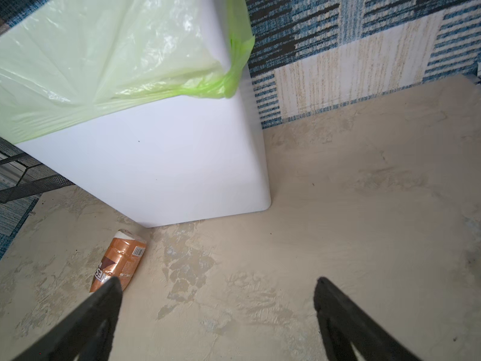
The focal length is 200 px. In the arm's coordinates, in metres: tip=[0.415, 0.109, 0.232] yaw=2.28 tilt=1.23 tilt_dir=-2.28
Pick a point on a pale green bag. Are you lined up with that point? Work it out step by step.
Pale green bag: at (92, 58)
Going straight down, the gripper lands at: (283, 342)
Error right in the image ≈ -0.073 m
Error up in the image ≈ 0.145 m
Image right, in the arm's axes = (cos(yaw), sin(yaw)) = (cos(2.28), sin(2.28)) = (-0.651, 0.759)
Image up, in the arm's axes = (-sin(yaw), cos(yaw)) = (-0.759, -0.651)
Move = error right × image right + error up × image up = -0.073 × (-0.651, 0.759) + 0.145 × (-0.759, -0.651) = (-0.063, -0.150) m
Target = tip + move = (0.415, 0.109) + (-0.063, -0.150) = (0.352, -0.041) m
Distance to move = √((-0.063)² + (-0.150)²) = 0.163 m
Lined up (within 0.02 m)? 0.163 ≥ 0.02, so no
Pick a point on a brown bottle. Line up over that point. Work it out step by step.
Brown bottle: at (126, 248)
Going straight down, the gripper lands at: (283, 342)
Error right in the image ≈ -0.223 m
Error up in the image ≈ 0.120 m
Image right, in the arm's axes = (cos(yaw), sin(yaw)) = (cos(2.28), sin(2.28)) = (-0.651, 0.759)
Image up, in the arm's axes = (-sin(yaw), cos(yaw)) = (-0.759, -0.651)
Move = error right × image right + error up × image up = -0.223 × (-0.651, 0.759) + 0.120 × (-0.759, -0.651) = (0.054, -0.247) m
Target = tip + move = (0.415, 0.109) + (0.054, -0.247) = (0.469, -0.138) m
Distance to move = √(0.054² + (-0.247)²) = 0.253 m
Already lined up (within 0.02 m)? 0.253 ≥ 0.02, so no
